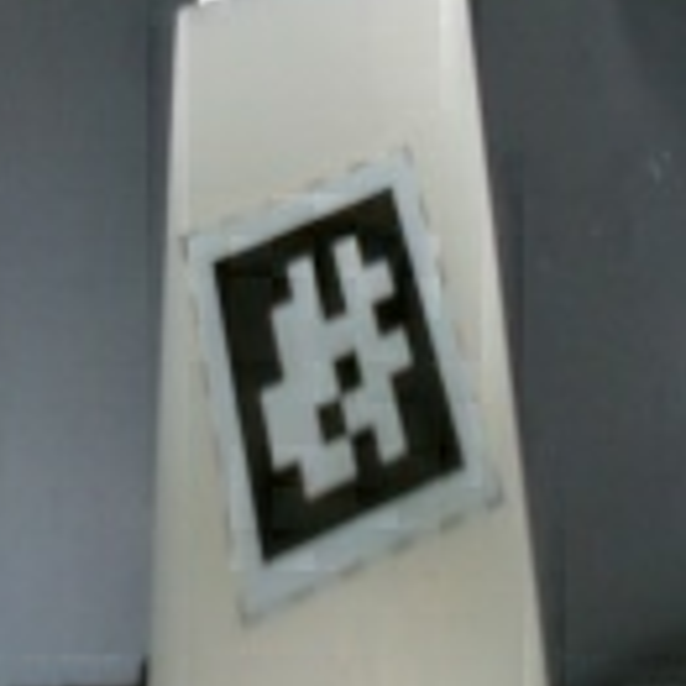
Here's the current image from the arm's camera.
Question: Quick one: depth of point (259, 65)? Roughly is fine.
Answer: roughly 9 cm

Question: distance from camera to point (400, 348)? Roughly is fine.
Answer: roughly 8 cm

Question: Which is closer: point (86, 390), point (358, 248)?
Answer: point (358, 248)

